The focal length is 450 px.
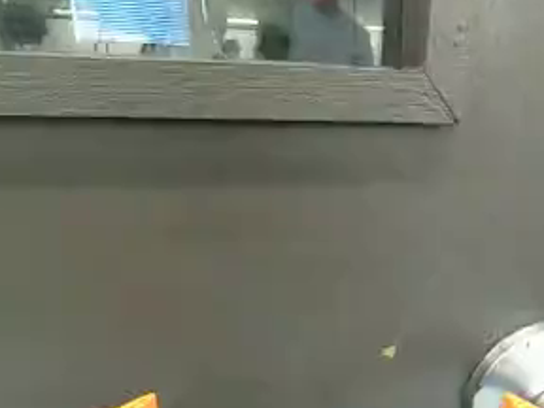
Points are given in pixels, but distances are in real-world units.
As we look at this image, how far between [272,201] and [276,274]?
0.034 m

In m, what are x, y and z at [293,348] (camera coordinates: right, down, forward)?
(0.010, 0.072, 0.216)

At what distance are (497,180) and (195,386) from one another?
17.7 cm

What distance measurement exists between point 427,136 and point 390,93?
29mm

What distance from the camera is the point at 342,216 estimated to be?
0.206 m

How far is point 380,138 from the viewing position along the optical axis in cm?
20.2

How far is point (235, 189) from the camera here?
0.202m

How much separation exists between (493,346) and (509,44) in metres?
0.146

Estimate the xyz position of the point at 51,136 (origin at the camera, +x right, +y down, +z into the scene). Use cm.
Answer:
(-8.5, -2.4, 19.5)

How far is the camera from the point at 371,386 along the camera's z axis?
0.222 meters

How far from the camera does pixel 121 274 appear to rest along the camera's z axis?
20.4cm

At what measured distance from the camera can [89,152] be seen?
0.197 m

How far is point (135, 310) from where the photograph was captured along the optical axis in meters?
0.207

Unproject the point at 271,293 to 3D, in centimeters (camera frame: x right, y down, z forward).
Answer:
(-0.1, 4.3, 21.0)

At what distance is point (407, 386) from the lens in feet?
0.735

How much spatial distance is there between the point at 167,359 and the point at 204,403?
31 millimetres

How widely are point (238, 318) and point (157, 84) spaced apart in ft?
0.339

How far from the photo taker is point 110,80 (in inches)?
7.31
